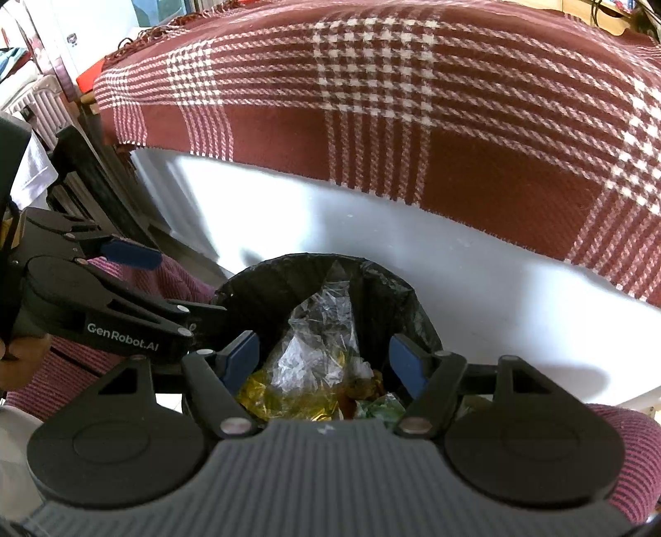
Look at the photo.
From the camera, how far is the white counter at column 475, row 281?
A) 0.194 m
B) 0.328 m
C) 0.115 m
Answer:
B)
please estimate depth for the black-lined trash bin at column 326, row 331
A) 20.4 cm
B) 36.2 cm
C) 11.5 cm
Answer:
B)
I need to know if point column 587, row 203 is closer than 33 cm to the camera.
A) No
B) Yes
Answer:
B)
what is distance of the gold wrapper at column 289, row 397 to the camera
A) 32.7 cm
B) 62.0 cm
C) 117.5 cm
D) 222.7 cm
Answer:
A)
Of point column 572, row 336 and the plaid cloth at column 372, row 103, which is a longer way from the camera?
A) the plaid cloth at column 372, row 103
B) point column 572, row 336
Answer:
B)
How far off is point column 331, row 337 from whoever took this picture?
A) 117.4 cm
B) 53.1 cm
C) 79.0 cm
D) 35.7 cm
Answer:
D)
